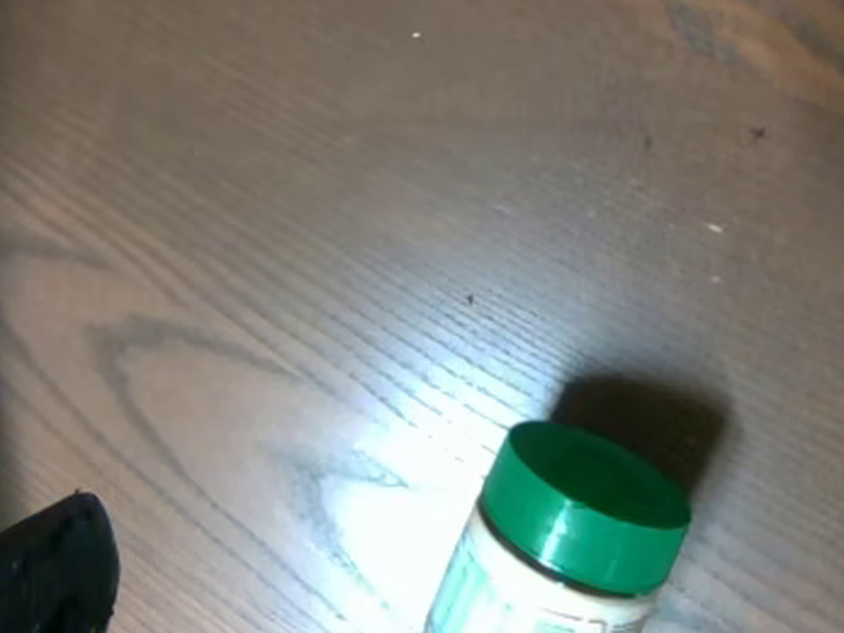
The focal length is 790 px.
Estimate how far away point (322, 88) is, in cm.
31.9
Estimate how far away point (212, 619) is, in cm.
35.0
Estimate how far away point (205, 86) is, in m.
0.335
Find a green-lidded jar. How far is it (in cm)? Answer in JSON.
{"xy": [572, 534], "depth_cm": 23.1}
